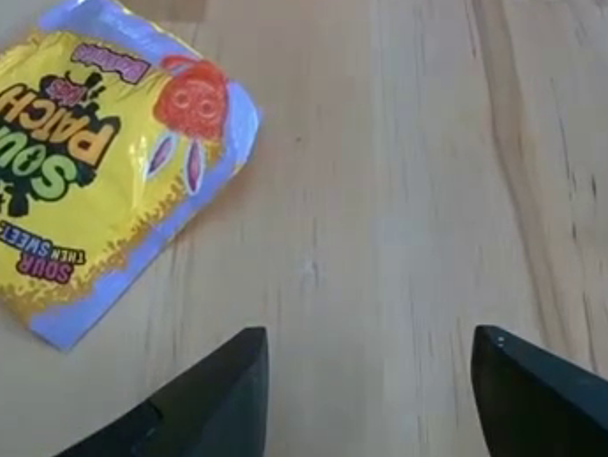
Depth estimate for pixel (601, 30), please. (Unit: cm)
18.0 cm.
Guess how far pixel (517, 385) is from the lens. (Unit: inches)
3.3 in.
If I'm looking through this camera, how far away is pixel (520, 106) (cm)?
16.2 cm.
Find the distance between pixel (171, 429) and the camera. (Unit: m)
0.065 m.
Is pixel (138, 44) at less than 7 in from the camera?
Yes.
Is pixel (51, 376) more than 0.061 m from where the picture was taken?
Yes.
